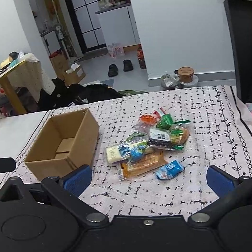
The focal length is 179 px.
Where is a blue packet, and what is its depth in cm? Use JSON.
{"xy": [169, 169], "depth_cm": 38.2}
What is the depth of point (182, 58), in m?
1.468
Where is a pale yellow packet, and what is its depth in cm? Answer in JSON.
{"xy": [116, 153], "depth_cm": 42.9}
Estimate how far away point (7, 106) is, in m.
1.326
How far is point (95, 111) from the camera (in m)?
0.662
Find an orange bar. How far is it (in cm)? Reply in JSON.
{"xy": [143, 163], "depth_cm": 40.5}
